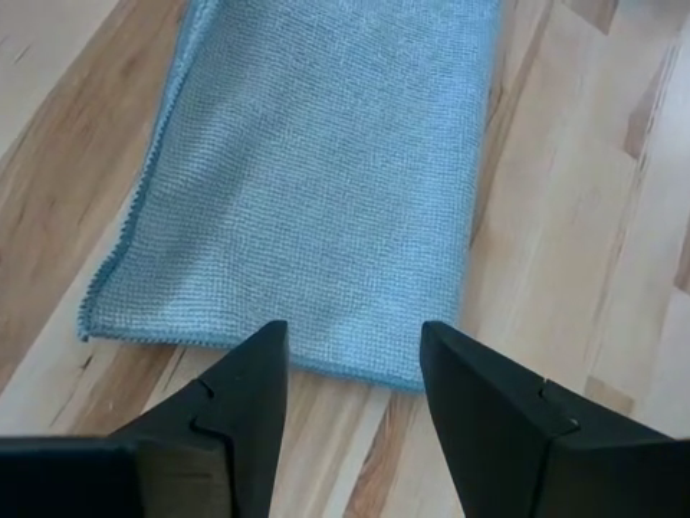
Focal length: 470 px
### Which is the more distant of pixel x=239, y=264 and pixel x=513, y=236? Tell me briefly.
Pixel x=513, y=236.

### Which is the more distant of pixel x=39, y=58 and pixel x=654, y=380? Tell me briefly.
Pixel x=654, y=380.

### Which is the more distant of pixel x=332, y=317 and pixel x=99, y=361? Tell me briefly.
Pixel x=332, y=317.

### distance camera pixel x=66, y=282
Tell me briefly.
Maybe 6.3 inches.

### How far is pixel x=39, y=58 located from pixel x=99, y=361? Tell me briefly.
~4.6 inches

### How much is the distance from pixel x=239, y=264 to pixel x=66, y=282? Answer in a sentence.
It comes to 2.4 inches.

